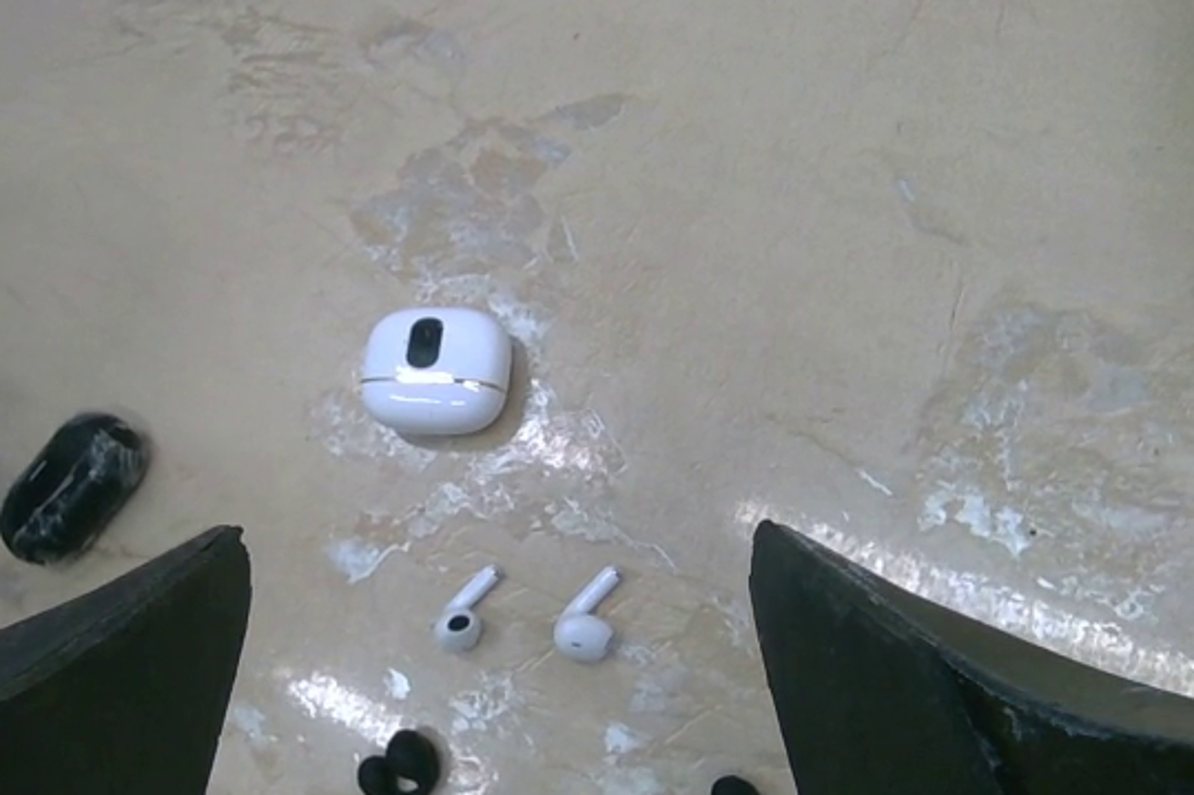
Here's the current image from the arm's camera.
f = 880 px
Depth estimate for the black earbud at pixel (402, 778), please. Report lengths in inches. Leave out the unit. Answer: 11.2
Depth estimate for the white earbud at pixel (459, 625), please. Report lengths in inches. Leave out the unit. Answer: 11.3
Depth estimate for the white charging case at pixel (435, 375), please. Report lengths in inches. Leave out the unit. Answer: 11.6
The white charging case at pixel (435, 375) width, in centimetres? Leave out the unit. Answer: 5.2
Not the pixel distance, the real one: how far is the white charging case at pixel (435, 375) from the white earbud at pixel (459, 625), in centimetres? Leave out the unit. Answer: 8.4
